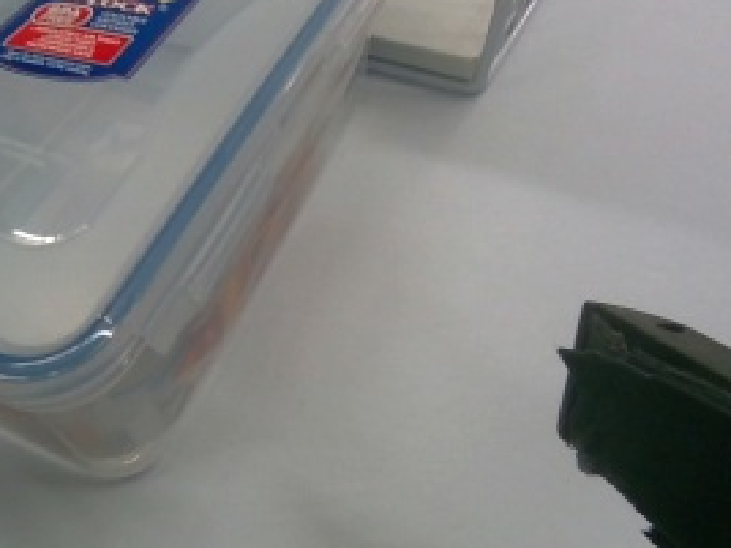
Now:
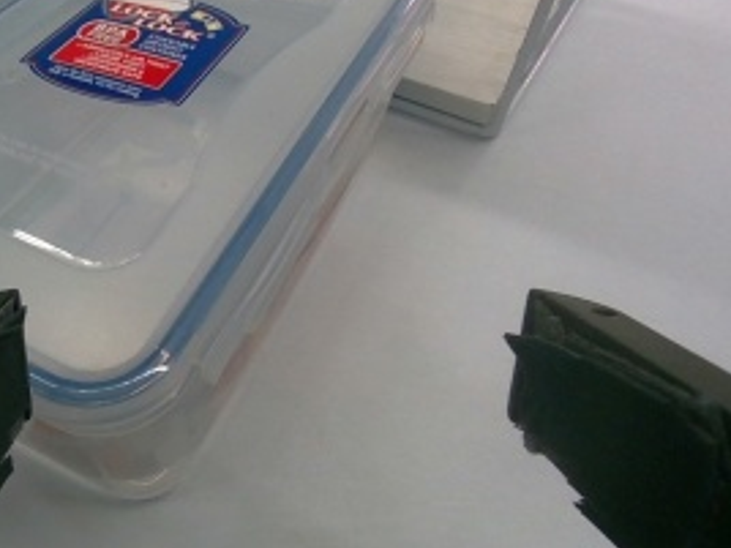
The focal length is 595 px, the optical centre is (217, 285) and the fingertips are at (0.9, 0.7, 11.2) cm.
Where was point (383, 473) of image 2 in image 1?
[369, 440]
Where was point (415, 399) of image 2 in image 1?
[403, 365]
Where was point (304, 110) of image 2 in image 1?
[255, 73]
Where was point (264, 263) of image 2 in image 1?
[213, 228]
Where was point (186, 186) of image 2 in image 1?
[135, 158]
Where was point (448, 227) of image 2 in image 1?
[434, 188]
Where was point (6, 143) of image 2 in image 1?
out of view
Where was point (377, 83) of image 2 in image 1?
[335, 40]
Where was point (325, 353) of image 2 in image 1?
[307, 321]
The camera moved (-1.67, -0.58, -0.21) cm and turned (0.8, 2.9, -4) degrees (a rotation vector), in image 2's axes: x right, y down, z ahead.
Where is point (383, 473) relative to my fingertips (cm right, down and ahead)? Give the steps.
Match in image 1: (369, 440)
Lens distortion: small
Without the rotation = (369, 440) rotated by (-0.8, -2.9, 4) degrees = (327, 456)
Shift in x = 327 - 383 = -56 px
Pixels from centre = 327 - 217 = 110 px
Depth = (focal length * move right - pixels from centre * move ahead) / shift = (595 * (-1.67) - 110 * (-0.21)) / (-56) = (-993.65 - (-23.1)) / (-56) = -970.55 / (-56) = 17.3 cm
Right of the camera = (x - centre x) * depth / focal length = (383 - 217) * 17.3 / 595 = 4.8 cm
Down from the camera = (y - centre y) * depth / focal length = (473 - 285) * 17.3 / 595 = 5.5 cm
Offset = (right, down, depth) - fingertips = (4.8, 5.5, 17.3) - (0.9, 0.7, 11.2) = (3.9, 4.8, 6.1) cm
If I closed now, would that point be between the fingertips? no
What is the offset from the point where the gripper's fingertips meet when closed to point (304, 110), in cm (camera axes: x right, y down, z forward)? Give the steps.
Match in image 1: (255, 73)
Lens distortion: small
Without the rotation = (255, 73) rotated by (-0.8, -2.9, 4) degrees = (239, 85)
Shift in x = 239 - 304 = -65 px
Pixels from centre = 239 - 217 = 22 px
Depth = (focal length * move right - pixels from centre * move ahead) / shift = (595 * (-1.67) - 22 * (-0.21)) / (-65) = (-993.65 - (-4.62)) / (-65) = -989.03 / (-65) = 15.2 cm
Right of the camera = (x - centre x) * depth / focal length = (304 - 217) * 15.2 / 595 = 2.2 cm
Down from the camera = (y - centre y) * depth / focal length = (110 - 285) * 15.2 / 595 = -4.5 cm
Offset = (right, down, depth) - fingertips = (2.2, -4.5, 15.2) - (0.9, 0.7, 11.2) = (1.3, -5.2, 4.0) cm
If I closed now, would that point be between the fingertips? no
